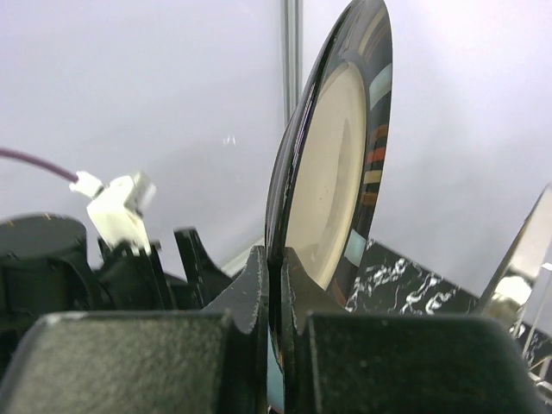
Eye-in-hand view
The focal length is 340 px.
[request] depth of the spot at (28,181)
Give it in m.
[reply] It's about 0.473 meters away.
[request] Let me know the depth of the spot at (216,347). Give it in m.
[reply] It's 0.033 meters away.
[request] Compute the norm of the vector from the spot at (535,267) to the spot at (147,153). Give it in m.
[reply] Somewhere around 0.559 meters.
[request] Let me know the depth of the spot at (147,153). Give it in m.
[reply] I'd say 0.589 meters.
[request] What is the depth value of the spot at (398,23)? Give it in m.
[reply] That's 0.549 meters.
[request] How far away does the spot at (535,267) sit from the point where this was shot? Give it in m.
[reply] I'd estimate 0.247 meters.
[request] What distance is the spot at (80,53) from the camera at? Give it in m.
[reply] 0.450 meters, roughly.
